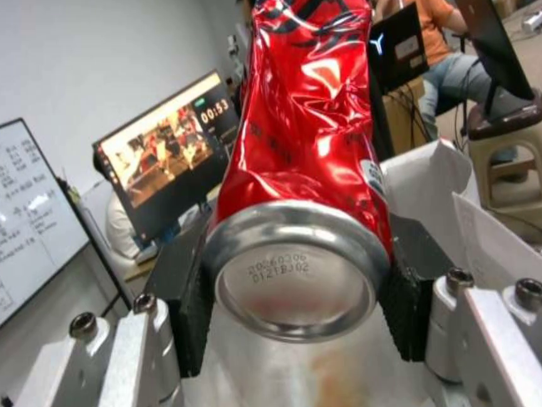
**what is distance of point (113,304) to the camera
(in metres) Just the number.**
2.92

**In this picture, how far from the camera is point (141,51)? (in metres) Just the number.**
3.88

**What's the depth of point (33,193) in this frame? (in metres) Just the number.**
2.26

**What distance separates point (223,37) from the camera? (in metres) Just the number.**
5.37

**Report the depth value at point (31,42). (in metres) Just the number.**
2.58

